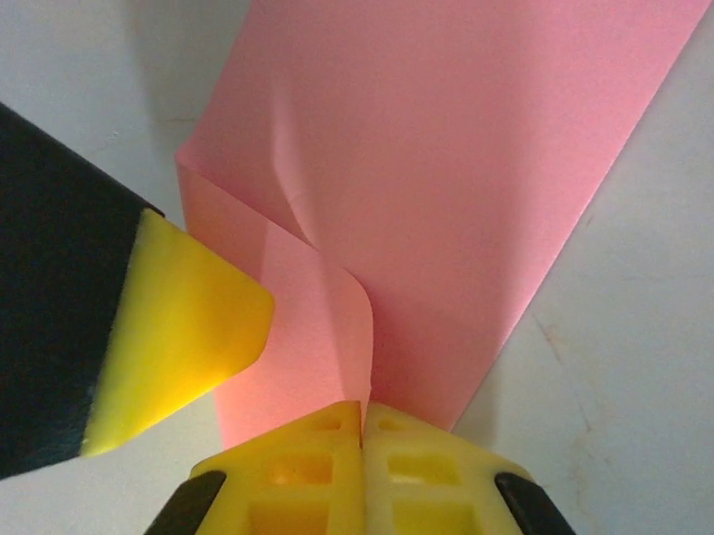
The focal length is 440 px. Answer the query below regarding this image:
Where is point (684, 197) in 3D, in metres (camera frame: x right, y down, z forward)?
(0.056, -0.012, 0.073)

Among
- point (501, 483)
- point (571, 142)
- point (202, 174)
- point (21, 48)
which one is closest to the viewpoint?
point (501, 483)

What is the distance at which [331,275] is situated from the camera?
10.2 cm

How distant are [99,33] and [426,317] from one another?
0.14 meters

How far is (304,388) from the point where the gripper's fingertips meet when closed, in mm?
17

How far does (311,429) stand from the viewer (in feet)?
0.25

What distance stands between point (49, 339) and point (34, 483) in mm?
133

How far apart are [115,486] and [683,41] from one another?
0.574 feet

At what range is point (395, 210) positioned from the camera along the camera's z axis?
0.10 meters

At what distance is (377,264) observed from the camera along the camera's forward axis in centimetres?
9.7

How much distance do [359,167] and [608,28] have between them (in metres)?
0.05

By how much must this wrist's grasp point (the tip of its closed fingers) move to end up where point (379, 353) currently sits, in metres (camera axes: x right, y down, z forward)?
(0.004, -0.015, 0.002)

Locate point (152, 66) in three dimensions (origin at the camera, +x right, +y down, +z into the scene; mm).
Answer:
(-61, -61, 132)

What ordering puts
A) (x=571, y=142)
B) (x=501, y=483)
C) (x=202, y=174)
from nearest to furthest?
(x=501, y=483) → (x=571, y=142) → (x=202, y=174)

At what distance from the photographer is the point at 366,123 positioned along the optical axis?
10.0 cm

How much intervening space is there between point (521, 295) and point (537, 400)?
20 mm

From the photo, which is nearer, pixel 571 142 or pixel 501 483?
pixel 501 483

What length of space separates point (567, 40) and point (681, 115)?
0.02 metres

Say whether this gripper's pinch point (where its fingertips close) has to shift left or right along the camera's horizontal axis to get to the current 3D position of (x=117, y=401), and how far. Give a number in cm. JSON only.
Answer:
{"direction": "left", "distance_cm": 3.5}

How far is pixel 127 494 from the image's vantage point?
12.8cm

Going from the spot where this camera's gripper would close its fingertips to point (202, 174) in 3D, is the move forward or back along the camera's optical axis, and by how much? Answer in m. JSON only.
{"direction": "forward", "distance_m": 0.027}

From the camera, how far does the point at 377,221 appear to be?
97mm

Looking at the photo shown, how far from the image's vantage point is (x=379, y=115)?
0.322ft

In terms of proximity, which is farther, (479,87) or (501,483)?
(479,87)

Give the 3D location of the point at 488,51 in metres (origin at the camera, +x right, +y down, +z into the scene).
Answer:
(0.027, -0.044, 0.089)

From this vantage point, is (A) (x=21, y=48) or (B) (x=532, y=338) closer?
(B) (x=532, y=338)

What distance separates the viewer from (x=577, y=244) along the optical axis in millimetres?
80
